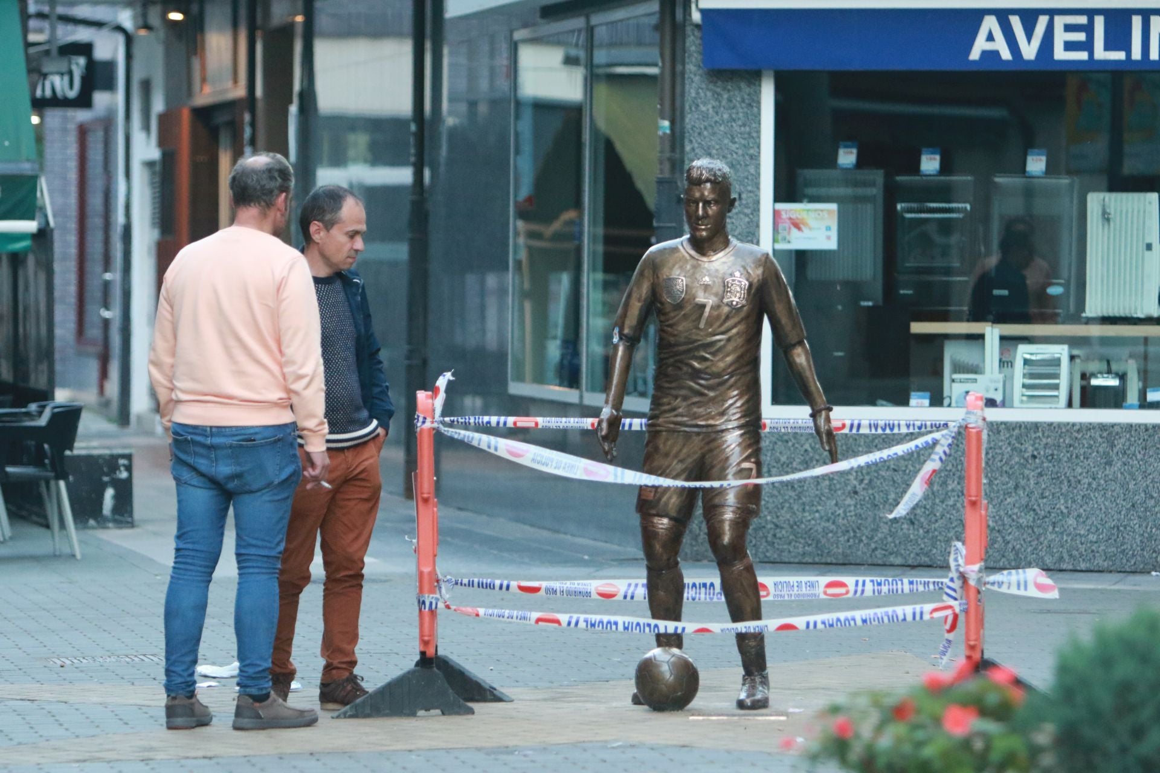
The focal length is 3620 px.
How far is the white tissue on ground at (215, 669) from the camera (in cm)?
1436.7
